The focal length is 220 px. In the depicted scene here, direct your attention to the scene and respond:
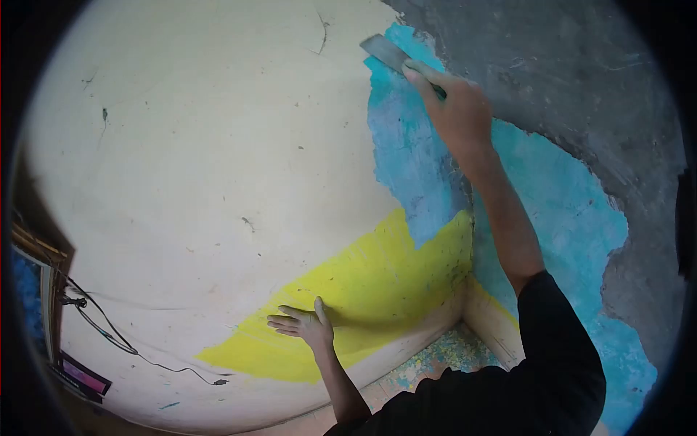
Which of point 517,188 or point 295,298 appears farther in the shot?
point 295,298

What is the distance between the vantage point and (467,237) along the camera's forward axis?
642mm

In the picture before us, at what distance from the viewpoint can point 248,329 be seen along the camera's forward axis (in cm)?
44.7

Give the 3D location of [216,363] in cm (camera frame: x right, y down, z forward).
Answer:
(-38.7, 39.2, 45.6)

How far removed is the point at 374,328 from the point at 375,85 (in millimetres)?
725

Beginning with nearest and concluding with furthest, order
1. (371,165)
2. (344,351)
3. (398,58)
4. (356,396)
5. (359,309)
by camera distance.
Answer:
(398,58)
(371,165)
(356,396)
(359,309)
(344,351)

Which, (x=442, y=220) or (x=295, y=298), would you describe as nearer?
(x=295, y=298)

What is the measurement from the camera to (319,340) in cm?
45.3

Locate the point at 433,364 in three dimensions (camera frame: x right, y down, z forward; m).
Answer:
(0.557, 0.962, 1.249)

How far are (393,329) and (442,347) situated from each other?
0.81m

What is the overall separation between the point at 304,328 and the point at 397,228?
12.50 inches

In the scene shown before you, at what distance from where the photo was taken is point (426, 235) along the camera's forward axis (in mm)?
541

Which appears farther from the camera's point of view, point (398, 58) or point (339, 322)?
point (339, 322)

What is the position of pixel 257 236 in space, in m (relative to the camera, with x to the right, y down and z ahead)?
(-0.148, 0.017, 0.328)

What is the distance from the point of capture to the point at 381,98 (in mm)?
292

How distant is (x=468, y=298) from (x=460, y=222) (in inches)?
25.35

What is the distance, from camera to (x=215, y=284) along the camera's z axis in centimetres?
33.2

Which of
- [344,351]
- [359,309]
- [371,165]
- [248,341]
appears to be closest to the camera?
[371,165]

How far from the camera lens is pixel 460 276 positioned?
2.652ft

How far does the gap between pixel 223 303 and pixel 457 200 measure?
577mm

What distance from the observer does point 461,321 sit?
1.33 metres

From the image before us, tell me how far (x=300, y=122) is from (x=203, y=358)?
610mm

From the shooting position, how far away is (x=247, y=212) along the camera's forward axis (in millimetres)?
303
